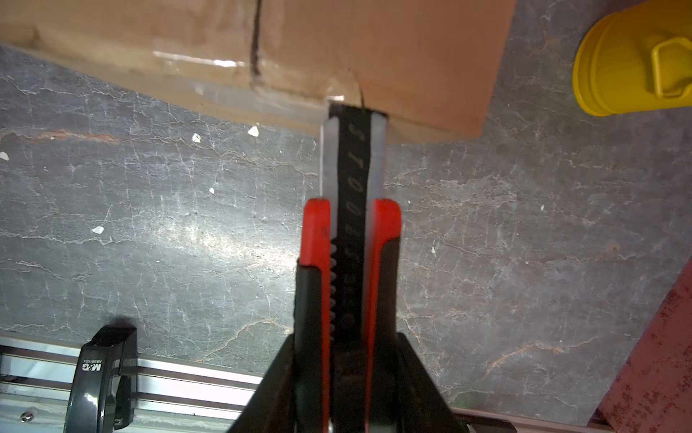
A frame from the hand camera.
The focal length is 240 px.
Is the surface at x=314, y=368 more in the foreground than the surface at x=448, y=257?
(A) No
(B) Yes
B
Estimate the camera's range to the surface at x=106, y=260.
(A) 47.2 cm
(B) 22.1 cm
(C) 100.6 cm
(D) 214.6 cm
B
Distance of the surface at x=219, y=23 from camera < 10 cm?
(A) Yes
(B) No
A
What's the distance from my viewpoint to the surface at x=510, y=258?
(A) 122.1 cm
(B) 14.4 cm
(C) 59.8 cm
(D) 29.3 cm
D
